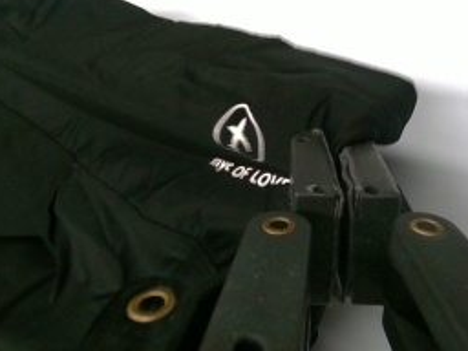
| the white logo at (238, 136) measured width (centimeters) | 1.7 |
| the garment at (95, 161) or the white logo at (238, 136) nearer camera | white logo |
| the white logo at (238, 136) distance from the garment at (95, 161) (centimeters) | 8.4 |
